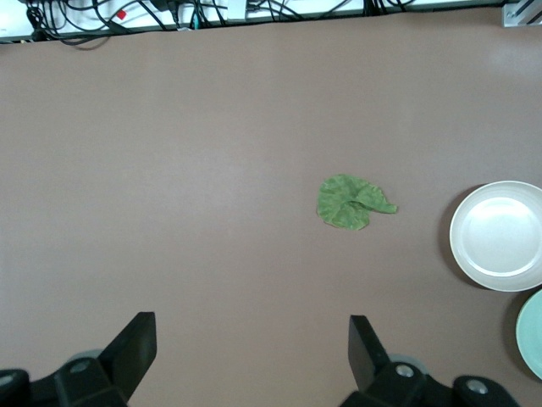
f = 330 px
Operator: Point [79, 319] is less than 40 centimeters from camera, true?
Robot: No
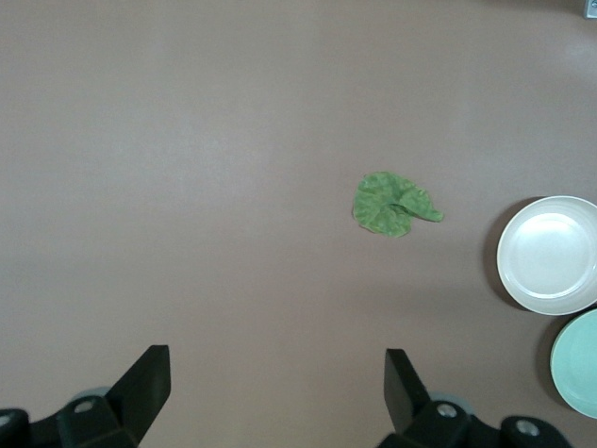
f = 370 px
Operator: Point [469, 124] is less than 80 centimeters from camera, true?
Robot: Yes
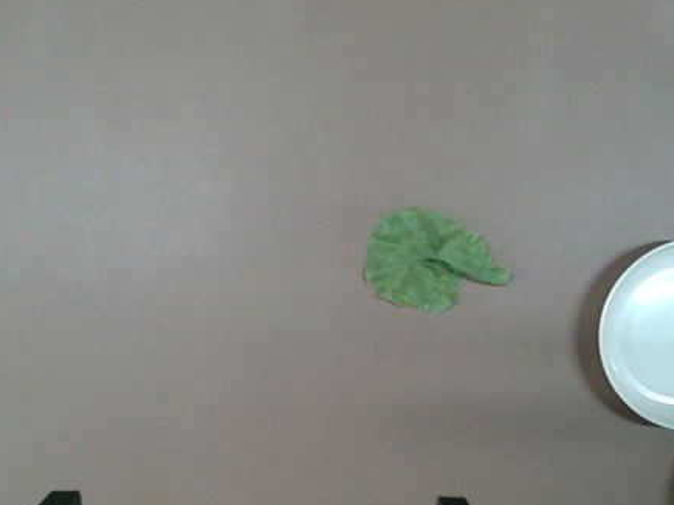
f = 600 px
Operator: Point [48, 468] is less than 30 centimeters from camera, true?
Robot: No
